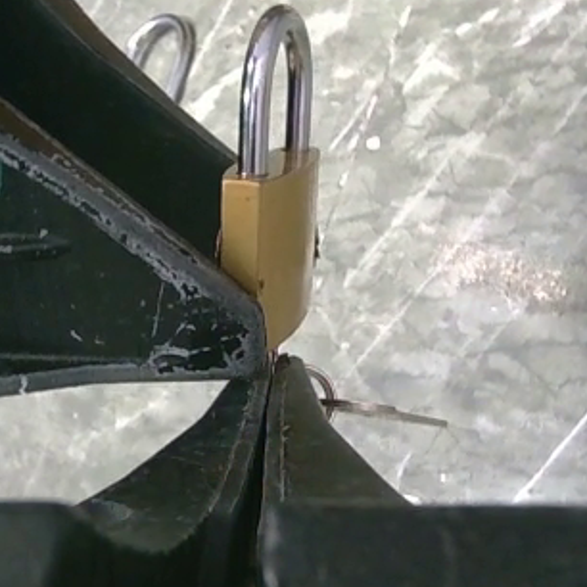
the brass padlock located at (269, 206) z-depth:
12.2 cm.
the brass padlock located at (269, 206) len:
5.3 cm.
